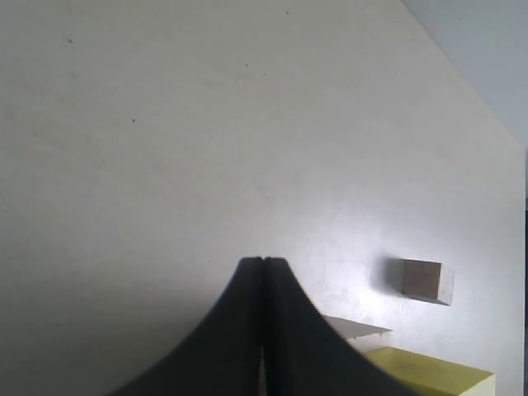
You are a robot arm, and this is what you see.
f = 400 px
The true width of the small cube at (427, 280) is 0.056m.
